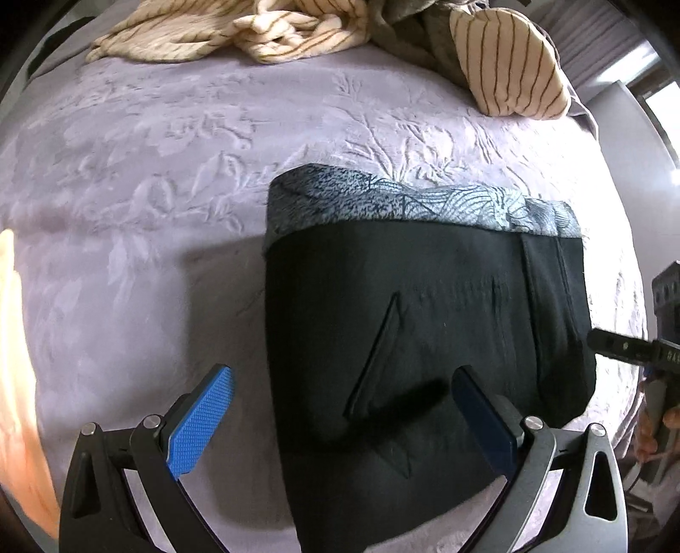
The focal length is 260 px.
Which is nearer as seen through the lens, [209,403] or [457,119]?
[209,403]

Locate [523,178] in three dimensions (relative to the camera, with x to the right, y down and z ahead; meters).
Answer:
(0.200, -0.123, 0.221)

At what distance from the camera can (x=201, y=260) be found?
0.146 meters

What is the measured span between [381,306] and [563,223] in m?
0.190

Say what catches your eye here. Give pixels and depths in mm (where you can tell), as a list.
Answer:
- lilac embossed blanket (148, 221): 139 mm
- striped pillow (505, 64)
- cream striped garment (254, 34)

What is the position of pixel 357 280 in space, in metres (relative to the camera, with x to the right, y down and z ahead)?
(0.006, -0.004, 0.107)

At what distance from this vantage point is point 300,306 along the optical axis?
0.104m

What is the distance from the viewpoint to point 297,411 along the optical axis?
0.326ft

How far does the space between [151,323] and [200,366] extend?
0.042 m

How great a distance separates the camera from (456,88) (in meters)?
0.249

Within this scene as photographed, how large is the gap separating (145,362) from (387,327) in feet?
0.469

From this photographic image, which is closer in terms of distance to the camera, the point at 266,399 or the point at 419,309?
the point at 419,309

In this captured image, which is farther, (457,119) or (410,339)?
(457,119)

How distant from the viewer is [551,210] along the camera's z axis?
0.521 ft

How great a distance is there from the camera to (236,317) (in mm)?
145

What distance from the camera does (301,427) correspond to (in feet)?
0.322

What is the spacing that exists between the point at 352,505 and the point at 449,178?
238 millimetres

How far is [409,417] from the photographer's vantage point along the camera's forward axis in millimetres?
107
